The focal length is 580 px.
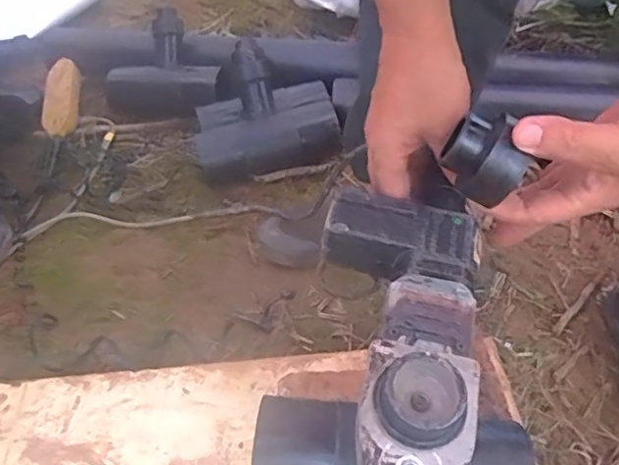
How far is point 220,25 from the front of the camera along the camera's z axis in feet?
4.445

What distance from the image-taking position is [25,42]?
119.4 centimetres

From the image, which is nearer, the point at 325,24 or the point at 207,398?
the point at 207,398

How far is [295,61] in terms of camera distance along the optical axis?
1100 mm

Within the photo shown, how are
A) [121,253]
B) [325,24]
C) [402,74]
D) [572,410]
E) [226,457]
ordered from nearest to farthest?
[402,74]
[226,457]
[572,410]
[121,253]
[325,24]

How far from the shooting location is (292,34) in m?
1.261

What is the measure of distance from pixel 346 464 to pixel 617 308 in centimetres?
44.7

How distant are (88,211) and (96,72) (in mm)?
352

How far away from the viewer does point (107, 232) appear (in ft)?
2.893

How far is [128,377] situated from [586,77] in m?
0.855

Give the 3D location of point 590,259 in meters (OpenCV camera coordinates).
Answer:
(0.399, 0.039, 0.843)

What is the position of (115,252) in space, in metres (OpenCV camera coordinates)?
(-0.283, 0.030, 0.824)

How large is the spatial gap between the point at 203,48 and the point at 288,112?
0.921ft

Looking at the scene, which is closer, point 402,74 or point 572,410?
point 402,74

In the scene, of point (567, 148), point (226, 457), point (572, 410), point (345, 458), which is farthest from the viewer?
point (572, 410)

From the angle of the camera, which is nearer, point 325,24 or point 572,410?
point 572,410

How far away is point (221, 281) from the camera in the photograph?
0.792 m

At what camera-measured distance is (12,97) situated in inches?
41.42

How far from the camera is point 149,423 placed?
2.040 ft

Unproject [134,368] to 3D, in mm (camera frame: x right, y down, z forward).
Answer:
(-215, 167, 692)

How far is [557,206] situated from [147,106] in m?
0.786

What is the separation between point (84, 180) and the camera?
95.7 cm

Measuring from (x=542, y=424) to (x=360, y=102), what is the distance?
1.351ft
